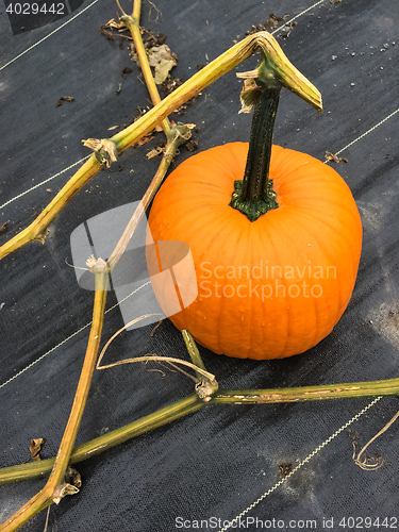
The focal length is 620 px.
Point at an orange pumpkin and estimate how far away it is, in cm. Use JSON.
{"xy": [263, 253], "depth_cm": 51.6}
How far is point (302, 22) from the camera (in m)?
0.763
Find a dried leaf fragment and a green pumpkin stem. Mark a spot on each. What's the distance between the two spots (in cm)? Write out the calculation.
Dried leaf fragment: at (162, 62), depth ≈ 74.7 cm
Green pumpkin stem: at (260, 145), depth ≈ 48.6 cm
Gap across the image ≈ 17.8 cm
Depth gap = 74.7 − 48.6 = 26.1 cm
Total distance = √(gap across the image² + depth gap²) = √(17.8² + 26.1²) = 31.6 cm
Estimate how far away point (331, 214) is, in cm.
53.1
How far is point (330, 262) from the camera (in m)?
0.525
